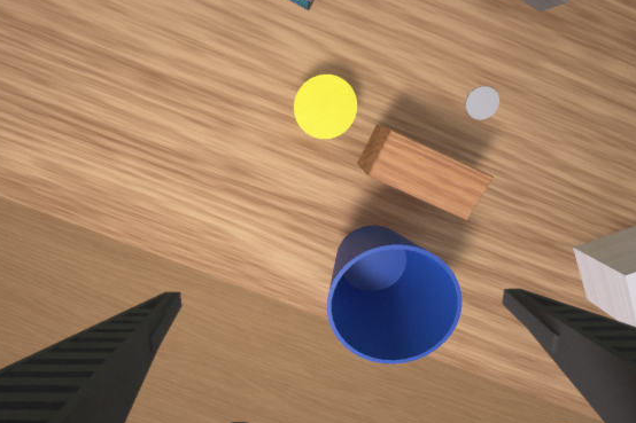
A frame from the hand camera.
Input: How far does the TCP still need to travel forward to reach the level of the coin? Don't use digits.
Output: Two hundred twenty millimetres.
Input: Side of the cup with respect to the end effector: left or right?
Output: Right.
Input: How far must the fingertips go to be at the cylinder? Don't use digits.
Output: Two hundred nine millimetres.
